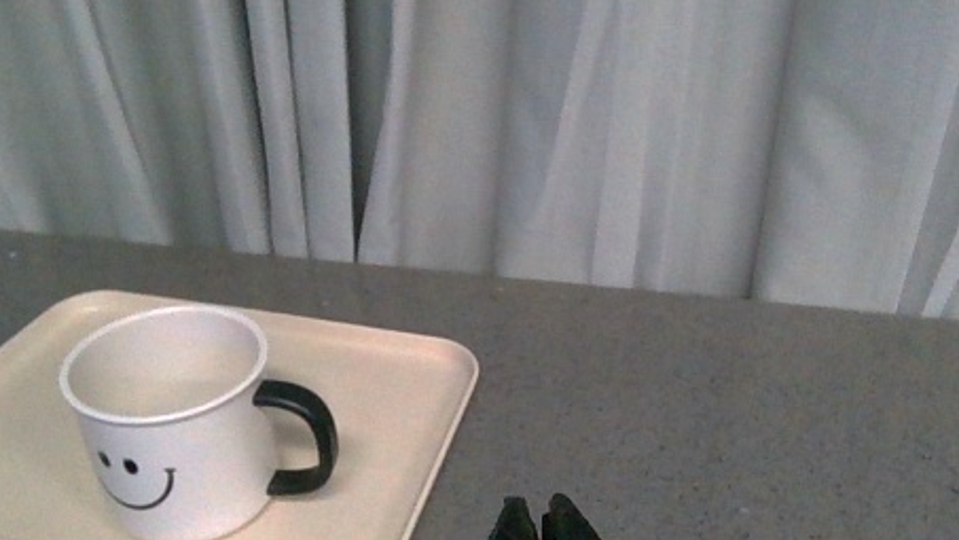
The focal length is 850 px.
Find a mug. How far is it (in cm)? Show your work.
Position in the image: (166, 386)
Endpoints: (147, 311), (251, 520)
Apparent size = √((251 − 147)² + (520 − 311)²) = 233 px
Real size ≈ 12.0 cm
Distance = focal length × real size / apparent size = 850 × 12.0 / 233 = 43.8 cm
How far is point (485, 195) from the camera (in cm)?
62.8
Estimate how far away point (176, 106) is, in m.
0.649
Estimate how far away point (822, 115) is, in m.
0.523
